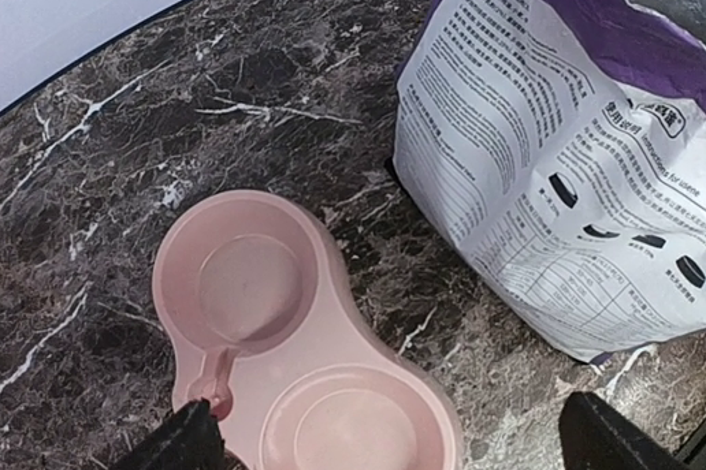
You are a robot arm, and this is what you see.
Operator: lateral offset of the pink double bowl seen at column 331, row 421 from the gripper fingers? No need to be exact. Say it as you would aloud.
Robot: Left: four centimetres
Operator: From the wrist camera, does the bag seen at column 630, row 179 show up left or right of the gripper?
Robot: Right
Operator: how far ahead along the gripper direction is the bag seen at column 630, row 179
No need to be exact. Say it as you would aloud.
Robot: Nine centimetres
